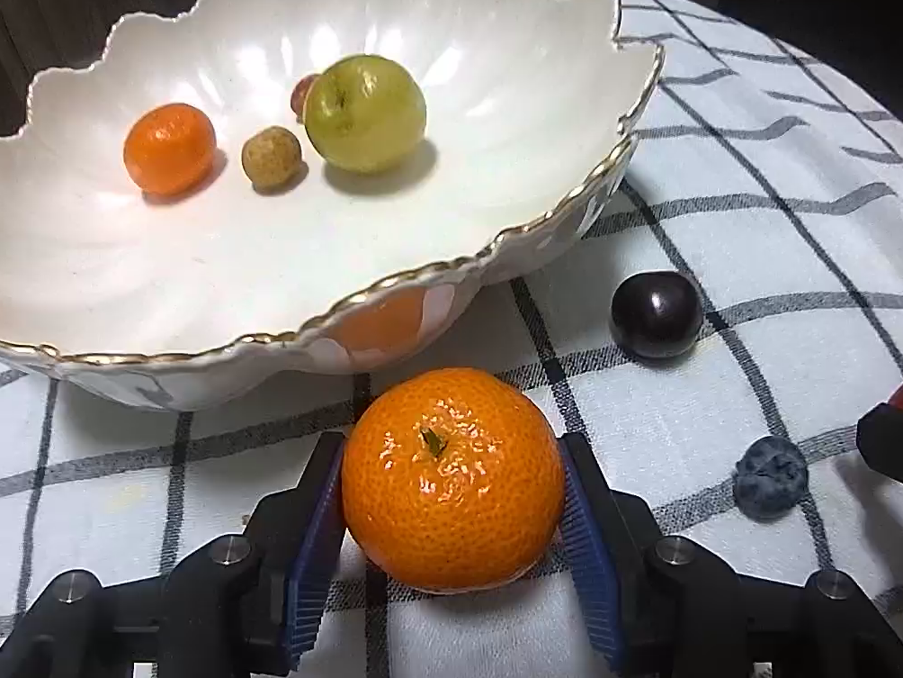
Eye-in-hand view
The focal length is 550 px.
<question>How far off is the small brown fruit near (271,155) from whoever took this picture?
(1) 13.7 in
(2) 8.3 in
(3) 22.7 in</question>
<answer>(2) 8.3 in</answer>
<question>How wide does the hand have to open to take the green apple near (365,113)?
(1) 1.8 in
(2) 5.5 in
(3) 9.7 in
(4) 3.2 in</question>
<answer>(1) 1.8 in</answer>
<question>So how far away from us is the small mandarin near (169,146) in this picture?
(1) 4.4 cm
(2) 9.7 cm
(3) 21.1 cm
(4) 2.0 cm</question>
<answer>(3) 21.1 cm</answer>
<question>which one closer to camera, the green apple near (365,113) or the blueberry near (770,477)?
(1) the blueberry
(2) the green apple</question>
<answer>(1) the blueberry</answer>
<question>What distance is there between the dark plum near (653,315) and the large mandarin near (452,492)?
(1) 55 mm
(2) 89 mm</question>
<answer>(2) 89 mm</answer>
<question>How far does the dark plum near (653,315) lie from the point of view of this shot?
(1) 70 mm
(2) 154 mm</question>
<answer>(2) 154 mm</answer>
